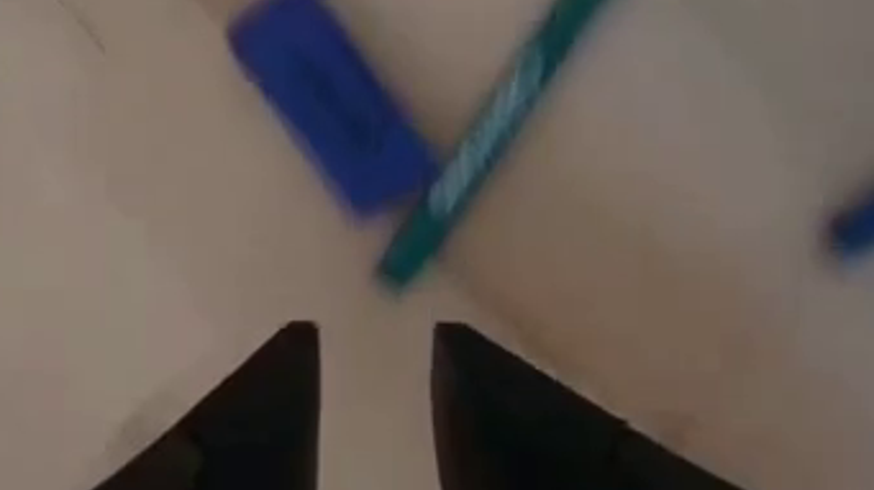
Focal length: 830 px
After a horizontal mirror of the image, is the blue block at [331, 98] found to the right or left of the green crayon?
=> right
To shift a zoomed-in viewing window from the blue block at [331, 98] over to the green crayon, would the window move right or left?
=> right
